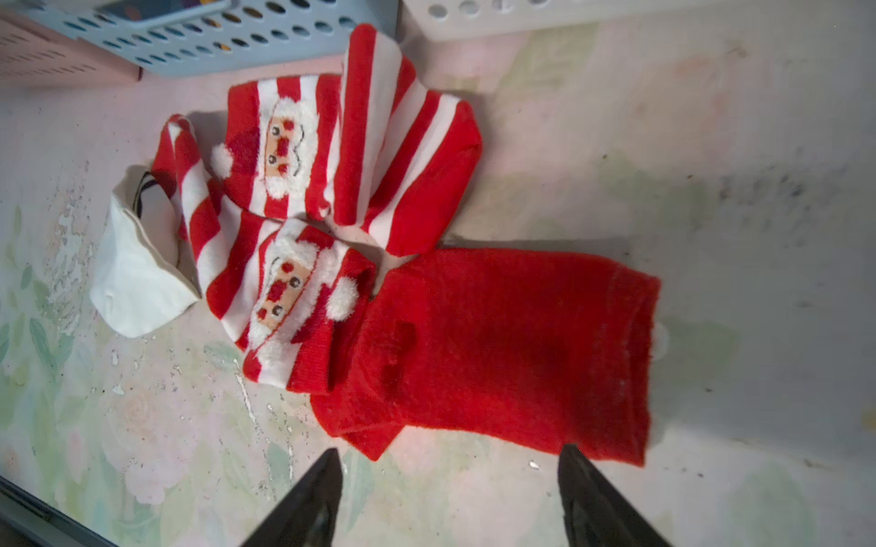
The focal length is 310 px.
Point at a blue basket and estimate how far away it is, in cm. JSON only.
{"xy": [226, 35], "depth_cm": 16.9}
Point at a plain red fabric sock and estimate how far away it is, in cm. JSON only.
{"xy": [503, 343], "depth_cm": 13.7}
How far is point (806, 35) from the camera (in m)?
0.118
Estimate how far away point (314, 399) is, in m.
0.170
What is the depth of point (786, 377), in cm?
12.0
